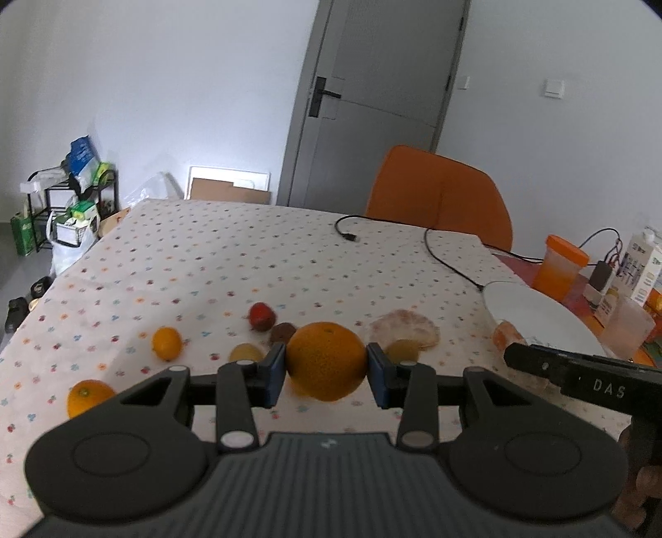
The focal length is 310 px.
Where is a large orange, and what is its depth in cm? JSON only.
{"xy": [327, 363], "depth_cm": 13.0}
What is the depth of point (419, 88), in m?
1.495
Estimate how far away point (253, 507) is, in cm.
3.9
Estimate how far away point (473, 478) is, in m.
0.044
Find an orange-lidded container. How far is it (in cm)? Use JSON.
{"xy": [564, 260], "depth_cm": 45.0}
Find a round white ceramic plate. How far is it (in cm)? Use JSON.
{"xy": [538, 318], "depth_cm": 36.2}
